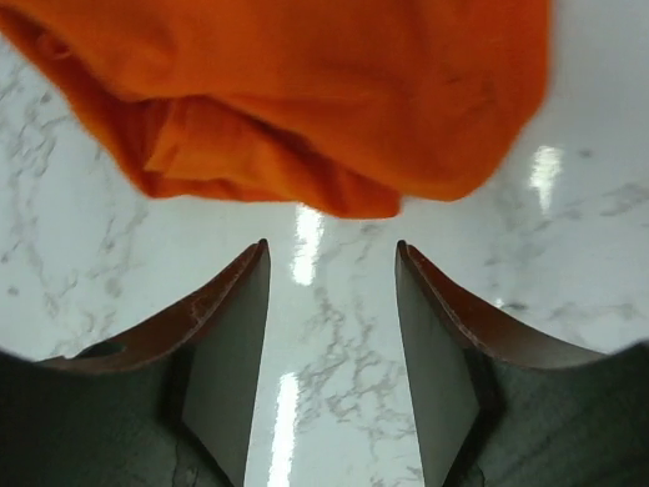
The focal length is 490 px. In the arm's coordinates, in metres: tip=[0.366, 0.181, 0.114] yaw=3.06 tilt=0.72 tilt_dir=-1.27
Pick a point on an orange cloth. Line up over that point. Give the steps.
Orange cloth: pixel (330, 49)
Going straight down, the gripper lands at: (385, 201)
Offset right in the picture ≈ -0.017 m
Offset up in the picture ≈ 0.065 m
Picture right, in the arm's axes = (cos(yaw), sin(yaw)) = (cos(3.06), sin(3.06)) = (-0.997, 0.082)
Picture up, in the arm's axes = (-sin(yaw), cos(yaw)) = (-0.082, -0.997)
Move = offset right × picture right + offset up × picture up = -0.017 × (-0.997, 0.082) + 0.065 × (-0.082, -0.997) = (0.012, -0.066) m
Goal = tip + move = (0.366, 0.181) + (0.012, -0.066) = (0.378, 0.115) m
Length of the move = √(0.012² + (-0.066)²) = 0.067 m
Already lined up (within 0.02 m)? 0.067 ≥ 0.02, so no
